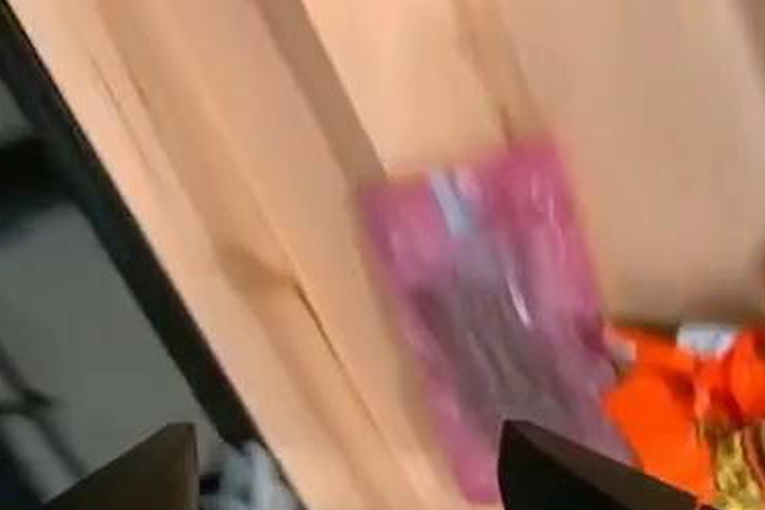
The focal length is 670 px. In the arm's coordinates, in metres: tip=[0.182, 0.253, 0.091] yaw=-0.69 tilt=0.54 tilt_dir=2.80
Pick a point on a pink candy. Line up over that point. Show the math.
Pink candy: pixel (498, 303)
Where the gripper would land: (509, 243)
Offset right in the image ≈ 0.000 m
Offset up in the image ≈ -0.018 m
Image right, in the arm's axes = (cos(yaw), sin(yaw)) = (cos(-0.69), sin(-0.69)) = (0.771, -0.637)
Image up, in the arm's axes = (-sin(yaw), cos(yaw)) = (0.637, 0.771)
Move = offset right × image right + offset up × image up = 0.000 × (0.771, -0.637) + (-0.018) × (0.637, 0.771) = (-0.011, -0.014) m
Goal = tip + move = (0.182, 0.253) + (-0.011, -0.014) = (0.171, 0.239) m
Distance to move = √((-0.011)² + (-0.014)²) = 0.018 m
Already lined up (within 0.02 m)? 0.018 < 0.02, so yes
